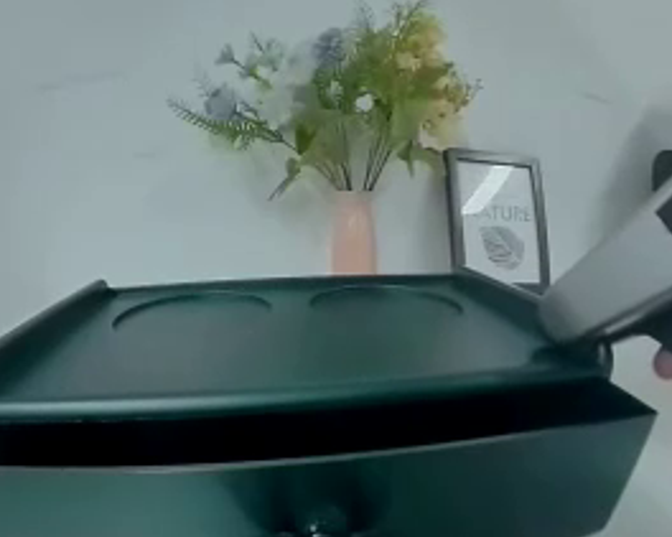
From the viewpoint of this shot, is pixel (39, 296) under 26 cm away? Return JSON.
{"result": false}
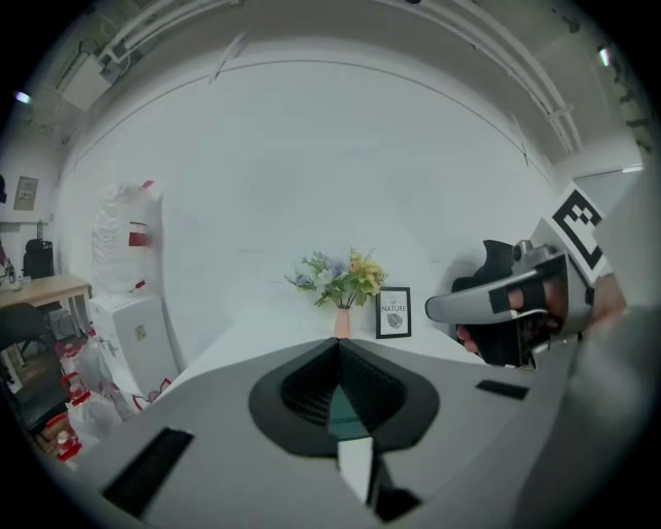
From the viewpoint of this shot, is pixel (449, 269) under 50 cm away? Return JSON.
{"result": false}
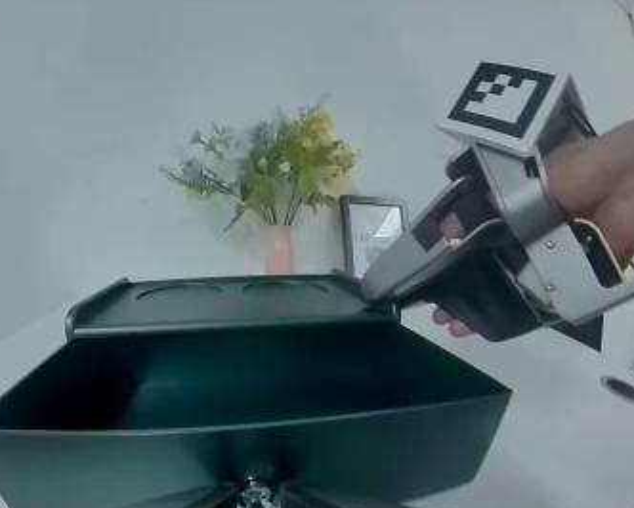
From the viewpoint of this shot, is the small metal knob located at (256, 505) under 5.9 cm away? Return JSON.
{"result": false}
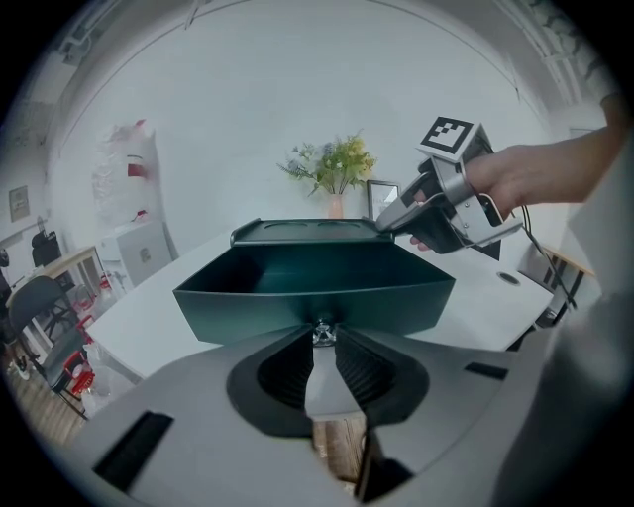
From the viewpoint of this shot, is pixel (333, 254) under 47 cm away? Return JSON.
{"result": true}
